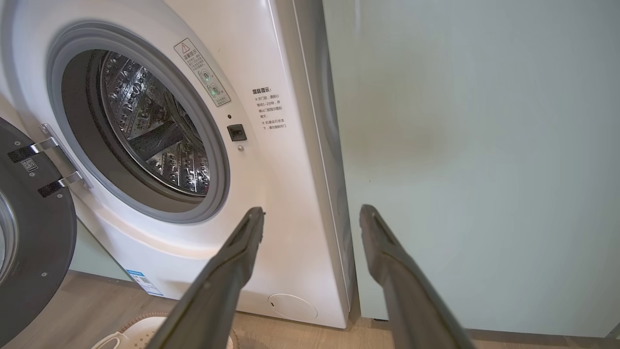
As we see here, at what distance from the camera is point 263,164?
32.0 centimetres

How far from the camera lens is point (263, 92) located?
262 millimetres

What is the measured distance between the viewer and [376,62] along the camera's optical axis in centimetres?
22.6

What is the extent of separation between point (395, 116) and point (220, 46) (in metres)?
0.197

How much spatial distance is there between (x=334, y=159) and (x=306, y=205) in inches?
3.10

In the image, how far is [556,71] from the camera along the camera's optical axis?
197 millimetres

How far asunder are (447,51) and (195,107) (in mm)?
293

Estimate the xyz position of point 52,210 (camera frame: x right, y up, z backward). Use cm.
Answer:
(-49.0, -6.4, -43.3)

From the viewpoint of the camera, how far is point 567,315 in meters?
0.360

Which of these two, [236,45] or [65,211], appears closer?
[236,45]

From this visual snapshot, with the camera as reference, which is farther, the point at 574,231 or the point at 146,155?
the point at 146,155

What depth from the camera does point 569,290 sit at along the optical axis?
1.083ft

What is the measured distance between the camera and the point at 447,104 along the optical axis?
23.3 centimetres

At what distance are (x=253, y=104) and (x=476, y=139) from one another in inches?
9.62

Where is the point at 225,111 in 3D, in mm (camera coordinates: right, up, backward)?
(-108, 84, -309)

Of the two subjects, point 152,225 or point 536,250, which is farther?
point 152,225

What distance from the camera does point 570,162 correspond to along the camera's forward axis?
236 mm
